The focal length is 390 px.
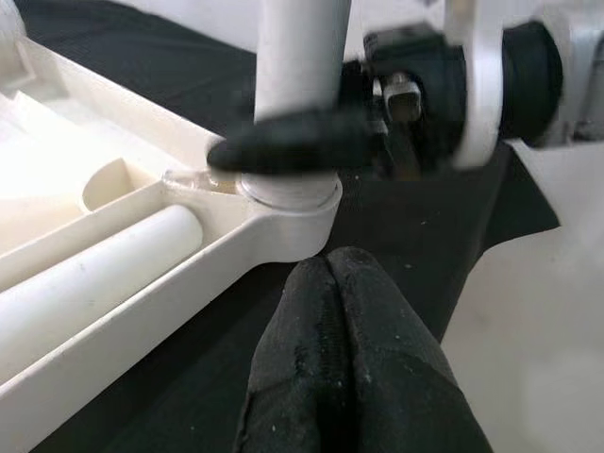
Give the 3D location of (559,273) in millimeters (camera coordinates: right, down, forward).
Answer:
(298, 56, 444)

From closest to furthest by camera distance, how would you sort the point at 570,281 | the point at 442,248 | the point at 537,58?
the point at 537,58, the point at 442,248, the point at 570,281

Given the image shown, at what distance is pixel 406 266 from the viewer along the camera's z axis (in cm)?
25.3

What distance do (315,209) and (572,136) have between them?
119 mm

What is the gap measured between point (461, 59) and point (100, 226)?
18.4 cm

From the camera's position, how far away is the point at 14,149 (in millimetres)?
282

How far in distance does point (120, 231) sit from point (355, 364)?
0.172m

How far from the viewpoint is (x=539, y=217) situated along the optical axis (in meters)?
0.393

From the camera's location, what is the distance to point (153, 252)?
18.8 centimetres

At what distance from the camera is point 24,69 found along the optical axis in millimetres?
342

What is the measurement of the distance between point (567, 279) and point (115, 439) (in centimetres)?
48.2

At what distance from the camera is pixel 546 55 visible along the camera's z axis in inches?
5.47

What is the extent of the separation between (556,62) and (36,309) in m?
0.218

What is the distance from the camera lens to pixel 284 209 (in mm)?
205

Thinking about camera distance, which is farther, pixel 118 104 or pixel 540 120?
pixel 118 104

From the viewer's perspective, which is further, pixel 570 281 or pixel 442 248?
pixel 570 281

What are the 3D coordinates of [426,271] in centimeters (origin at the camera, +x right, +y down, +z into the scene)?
(8.0, 3.0, 25.2)

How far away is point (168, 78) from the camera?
440 mm

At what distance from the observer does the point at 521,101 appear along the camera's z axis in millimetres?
142

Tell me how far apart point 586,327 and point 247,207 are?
46.7cm

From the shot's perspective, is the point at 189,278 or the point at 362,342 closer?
the point at 362,342

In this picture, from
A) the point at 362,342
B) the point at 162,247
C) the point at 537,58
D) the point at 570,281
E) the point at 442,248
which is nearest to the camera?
the point at 362,342

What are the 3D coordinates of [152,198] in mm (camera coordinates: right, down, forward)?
(-89, -16, 223)
